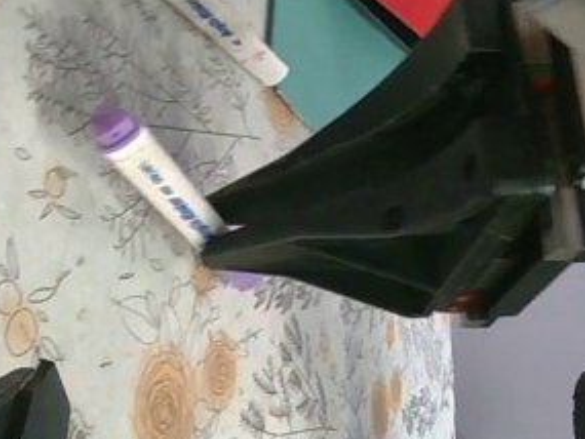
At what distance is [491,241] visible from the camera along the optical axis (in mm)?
241

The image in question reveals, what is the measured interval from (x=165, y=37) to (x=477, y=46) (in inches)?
4.70

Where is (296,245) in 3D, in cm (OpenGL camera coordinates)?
(0.2, -0.8, -27.7)

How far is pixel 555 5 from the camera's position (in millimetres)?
178

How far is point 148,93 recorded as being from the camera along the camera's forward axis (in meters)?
0.291

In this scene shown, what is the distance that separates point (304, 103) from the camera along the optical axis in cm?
42.0

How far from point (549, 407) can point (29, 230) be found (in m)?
0.662

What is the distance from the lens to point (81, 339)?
9.66 inches

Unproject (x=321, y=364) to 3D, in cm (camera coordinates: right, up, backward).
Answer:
(1.5, -7.1, -42.9)

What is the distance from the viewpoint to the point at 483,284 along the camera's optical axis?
0.274 meters

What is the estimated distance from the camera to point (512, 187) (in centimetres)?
21.4

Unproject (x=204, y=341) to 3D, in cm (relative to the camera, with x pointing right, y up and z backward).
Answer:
(-3.1, -4.4, -31.5)

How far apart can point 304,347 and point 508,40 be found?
0.216m

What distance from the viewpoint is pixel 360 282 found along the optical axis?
0.966ft

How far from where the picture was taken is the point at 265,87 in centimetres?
38.7

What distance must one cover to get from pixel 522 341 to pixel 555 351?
3.1 cm
